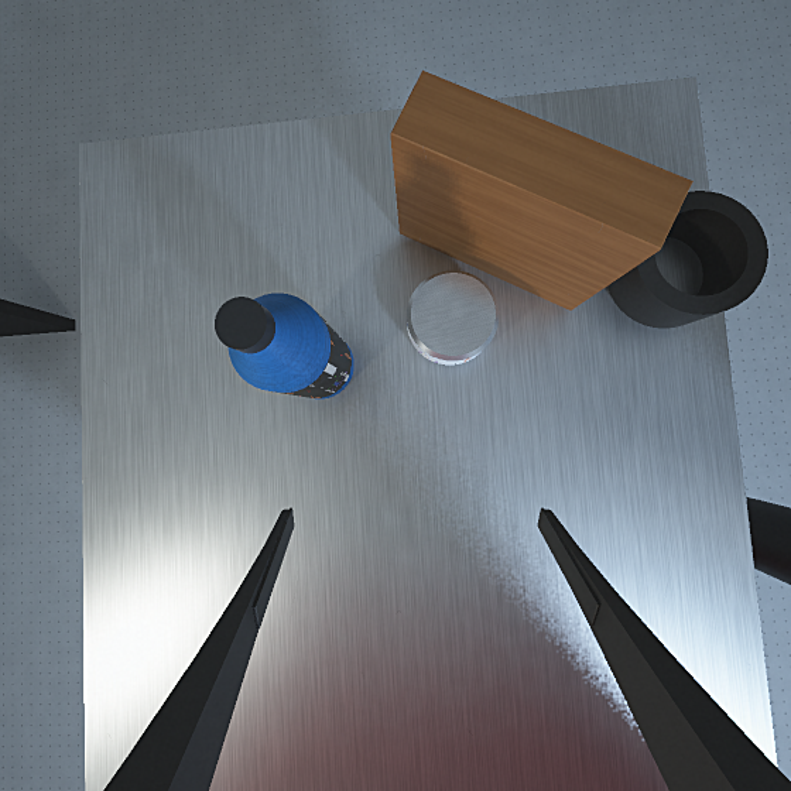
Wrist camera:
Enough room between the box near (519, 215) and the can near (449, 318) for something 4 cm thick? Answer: No
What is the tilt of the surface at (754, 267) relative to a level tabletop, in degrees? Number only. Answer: 1
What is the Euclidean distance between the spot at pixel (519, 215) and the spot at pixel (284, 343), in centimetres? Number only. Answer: 19
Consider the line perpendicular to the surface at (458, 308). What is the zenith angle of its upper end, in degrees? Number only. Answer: 0
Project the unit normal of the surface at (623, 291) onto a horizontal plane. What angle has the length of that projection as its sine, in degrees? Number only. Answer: 90
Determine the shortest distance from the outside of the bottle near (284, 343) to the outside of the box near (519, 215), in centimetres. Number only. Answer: 12
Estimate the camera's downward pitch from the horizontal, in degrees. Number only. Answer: 85
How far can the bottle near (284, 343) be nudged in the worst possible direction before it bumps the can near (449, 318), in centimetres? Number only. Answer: 6
